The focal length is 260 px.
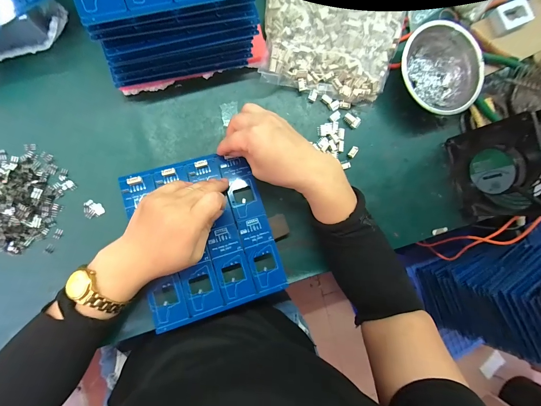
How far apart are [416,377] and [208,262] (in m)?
0.24

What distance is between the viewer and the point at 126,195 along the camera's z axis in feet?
1.03

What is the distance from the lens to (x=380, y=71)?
1.161 feet

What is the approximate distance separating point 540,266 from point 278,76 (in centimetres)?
64.2

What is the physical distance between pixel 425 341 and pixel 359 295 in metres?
0.09

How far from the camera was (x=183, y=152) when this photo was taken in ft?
1.09

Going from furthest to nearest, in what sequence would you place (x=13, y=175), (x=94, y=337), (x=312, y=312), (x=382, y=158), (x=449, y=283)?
(x=312, y=312) → (x=449, y=283) → (x=382, y=158) → (x=13, y=175) → (x=94, y=337)

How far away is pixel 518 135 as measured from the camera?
30.2 centimetres

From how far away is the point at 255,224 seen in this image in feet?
1.07

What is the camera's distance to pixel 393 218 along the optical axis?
1.252 ft

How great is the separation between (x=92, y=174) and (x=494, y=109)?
1.899 ft

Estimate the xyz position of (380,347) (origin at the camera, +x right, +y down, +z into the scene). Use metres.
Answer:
(0.123, 0.161, 0.288)

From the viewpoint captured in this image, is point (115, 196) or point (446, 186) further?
point (446, 186)

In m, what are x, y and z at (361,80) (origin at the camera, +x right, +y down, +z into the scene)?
(0.125, -0.168, 0.353)

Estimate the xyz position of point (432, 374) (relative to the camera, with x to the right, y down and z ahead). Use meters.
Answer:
(0.152, 0.160, 0.241)

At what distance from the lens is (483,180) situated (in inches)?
13.89

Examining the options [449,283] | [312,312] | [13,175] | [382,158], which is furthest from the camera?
[312,312]

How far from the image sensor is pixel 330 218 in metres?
0.29

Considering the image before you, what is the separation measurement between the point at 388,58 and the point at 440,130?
0.440 ft

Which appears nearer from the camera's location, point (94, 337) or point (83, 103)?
point (94, 337)

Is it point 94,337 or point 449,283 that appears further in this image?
point 449,283

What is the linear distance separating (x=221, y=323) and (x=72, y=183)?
0.26 meters

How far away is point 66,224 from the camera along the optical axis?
1.005ft
